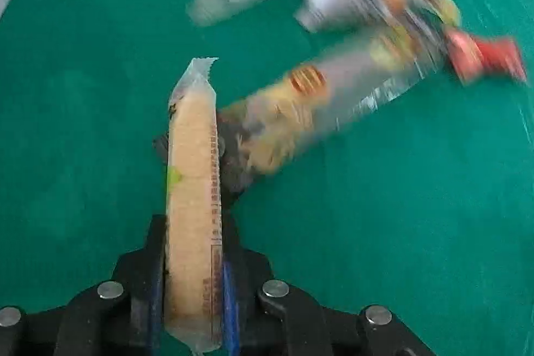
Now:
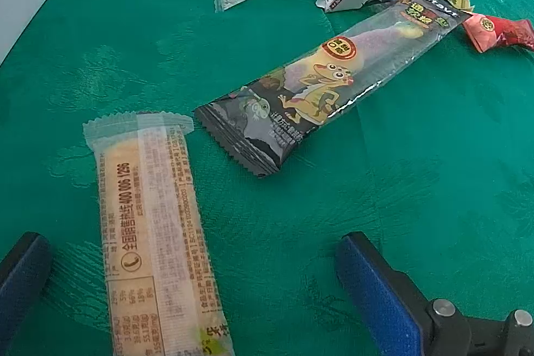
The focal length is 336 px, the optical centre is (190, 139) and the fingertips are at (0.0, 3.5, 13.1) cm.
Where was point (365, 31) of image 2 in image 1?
[339, 60]
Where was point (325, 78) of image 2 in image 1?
[285, 117]
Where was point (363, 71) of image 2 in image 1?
[327, 110]
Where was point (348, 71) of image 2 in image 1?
[311, 110]
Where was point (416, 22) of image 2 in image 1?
[395, 50]
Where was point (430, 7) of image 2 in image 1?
[413, 31]
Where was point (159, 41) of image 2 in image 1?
[128, 64]
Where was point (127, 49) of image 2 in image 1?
[94, 74]
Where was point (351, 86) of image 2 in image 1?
[311, 127]
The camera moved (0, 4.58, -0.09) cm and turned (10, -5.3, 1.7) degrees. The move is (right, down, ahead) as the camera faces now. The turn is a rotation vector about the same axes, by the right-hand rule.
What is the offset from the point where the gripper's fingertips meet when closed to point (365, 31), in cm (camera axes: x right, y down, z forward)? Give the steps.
Same point in image 1: (339, 60)
Lens distortion: too large to triangulate
Estimated depth ≈ 15.8 cm
Right of the camera ≈ 9.5 cm
Down from the camera ≈ -5.9 cm
Offset = (right, down, depth) − fingertips = (9.5, -5.9, 15.8) − (0.0, 3.5, 13.1) = (9.5, -9.4, 2.7) cm
Is that point where the fingertips would close? no
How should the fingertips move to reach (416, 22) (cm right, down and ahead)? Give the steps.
Same point in image 1: (395, 50)
Lens distortion: too large to triangulate
Estimated depth ≈ 16.2 cm
Right of the camera ≈ 13.8 cm
Down from the camera ≈ -7.2 cm
Offset = (right, down, depth) − fingertips = (13.8, -7.2, 16.2) − (0.0, 3.5, 13.1) = (13.8, -10.7, 3.1) cm
Is that point where the fingertips would close? no
